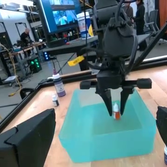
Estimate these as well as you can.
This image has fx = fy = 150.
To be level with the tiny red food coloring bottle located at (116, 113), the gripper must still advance 262 mm.
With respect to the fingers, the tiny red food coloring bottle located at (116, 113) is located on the right.
